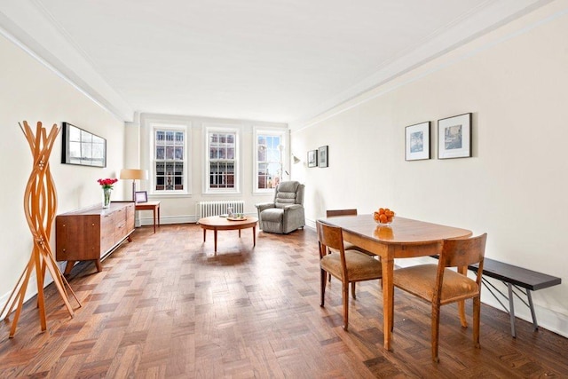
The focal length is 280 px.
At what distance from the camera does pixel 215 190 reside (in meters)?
7.36

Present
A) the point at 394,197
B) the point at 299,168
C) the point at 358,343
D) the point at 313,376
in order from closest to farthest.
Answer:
1. the point at 313,376
2. the point at 358,343
3. the point at 394,197
4. the point at 299,168

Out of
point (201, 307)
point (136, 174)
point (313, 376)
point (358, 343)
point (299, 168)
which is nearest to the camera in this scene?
point (313, 376)

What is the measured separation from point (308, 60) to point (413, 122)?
1.61 metres

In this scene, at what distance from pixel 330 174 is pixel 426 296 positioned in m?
3.93

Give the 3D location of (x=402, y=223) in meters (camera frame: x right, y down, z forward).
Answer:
(1.18, 0.34, 2.75)

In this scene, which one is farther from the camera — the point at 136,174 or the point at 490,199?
the point at 136,174

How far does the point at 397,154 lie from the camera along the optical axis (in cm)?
387

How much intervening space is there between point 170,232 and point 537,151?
5.97 metres

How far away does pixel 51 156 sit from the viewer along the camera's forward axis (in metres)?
3.24

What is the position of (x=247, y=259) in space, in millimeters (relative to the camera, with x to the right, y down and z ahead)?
(-539, 1026, 4035)

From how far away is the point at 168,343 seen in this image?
6.68 ft

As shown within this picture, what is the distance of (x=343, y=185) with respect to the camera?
5176mm

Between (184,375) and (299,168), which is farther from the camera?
(299,168)

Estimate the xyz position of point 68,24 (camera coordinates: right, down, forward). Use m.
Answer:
(-2.24, -1.71, 2.87)

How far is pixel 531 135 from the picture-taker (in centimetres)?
233

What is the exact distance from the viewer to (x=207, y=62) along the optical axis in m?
3.79

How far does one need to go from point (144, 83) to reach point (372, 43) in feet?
12.0

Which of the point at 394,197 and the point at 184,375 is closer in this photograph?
the point at 184,375

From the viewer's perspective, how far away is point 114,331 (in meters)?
2.18

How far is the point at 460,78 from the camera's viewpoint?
9.62 feet

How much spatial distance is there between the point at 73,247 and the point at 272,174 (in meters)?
5.24

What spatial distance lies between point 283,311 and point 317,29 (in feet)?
9.47
